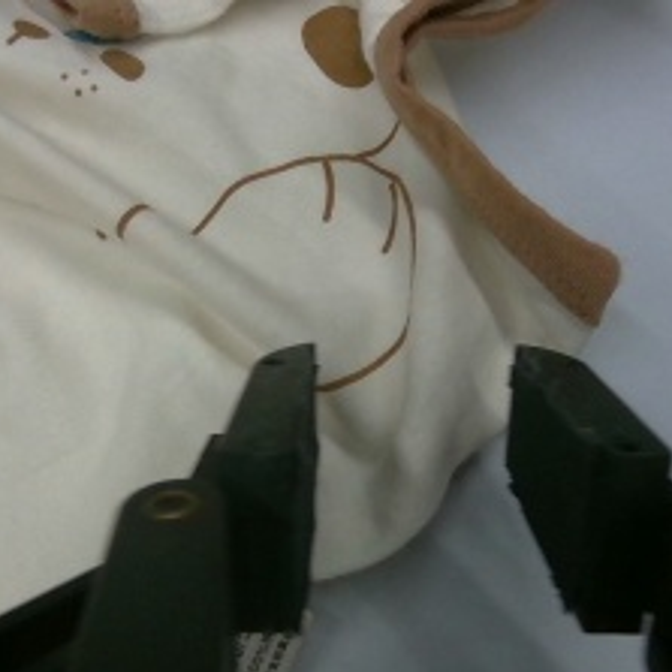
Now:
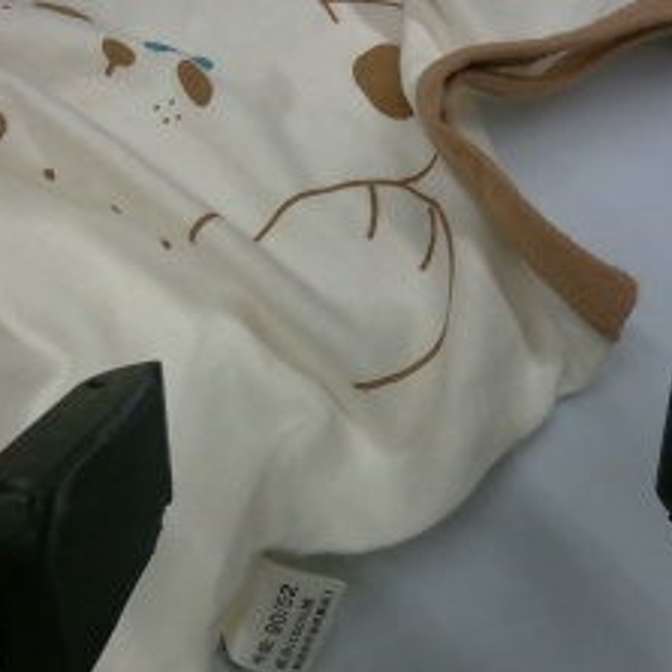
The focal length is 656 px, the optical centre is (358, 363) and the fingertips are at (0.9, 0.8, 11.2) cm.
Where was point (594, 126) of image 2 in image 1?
[567, 77]
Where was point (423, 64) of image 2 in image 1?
[381, 20]
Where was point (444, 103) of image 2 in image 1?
[404, 63]
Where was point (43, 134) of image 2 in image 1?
out of view
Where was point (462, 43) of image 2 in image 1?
out of view
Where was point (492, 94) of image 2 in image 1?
[453, 40]
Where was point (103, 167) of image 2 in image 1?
[14, 158]
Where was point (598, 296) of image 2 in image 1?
[577, 276]
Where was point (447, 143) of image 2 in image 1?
[408, 107]
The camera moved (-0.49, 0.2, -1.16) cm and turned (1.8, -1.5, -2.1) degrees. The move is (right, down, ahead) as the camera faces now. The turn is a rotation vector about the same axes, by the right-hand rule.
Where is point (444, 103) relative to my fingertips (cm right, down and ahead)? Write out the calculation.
Same point in image 1: (404, 63)
Lens distortion: small
Corrected for the turn = (404, 63) rotated by (-1.8, 1.5, 2.1) degrees = (431, 89)
Disparity in y = 89 - 103 = -14 px
Pixels from centre = 89 - 363 = -274 px
Depth = (focal length * move down - pixels from centre * move ahead) / disparity = (656 * 0.2 - (-274) * (-1.16)) / (-14) = (131.2 - 317.84) / (-14) = -186.64 / (-14) = 13.3 cm
Right of the camera = (x - centre x) * depth / focal length = (444 - 358) * 13.3 / 656 = 1.7 cm
Down from the camera = (y - centre y) * depth / focal length = (103 - 363) * 13.3 / 656 = -5.3 cm
From the fingertips = (right, down, depth) - fingertips = (1.7, -5.3, 13.3) - (0.9, 0.8, 11.2) = (0.8, -6.1, 2.1) cm
Between the fingers? no
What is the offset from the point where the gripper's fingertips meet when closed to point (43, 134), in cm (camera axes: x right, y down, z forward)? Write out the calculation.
Same point in image 1: out of view, so can't triangulate
Estimated depth ~ 13.1 cm
Right of the camera = (x - centre x) * depth / focal length = (43 - 358) * 13.1 / 656 = -6.3 cm
Down from the camera = (y - centre y) * depth / focal length = (134 - 363) * 13.1 / 656 = -4.6 cm
From the fingertips = (right, down, depth) - fingertips = (-6.3, -4.6, 13.1) - (0.9, 0.8, 11.2) = (-7.2, -5.4, 1.9) cm
Between the fingers? no
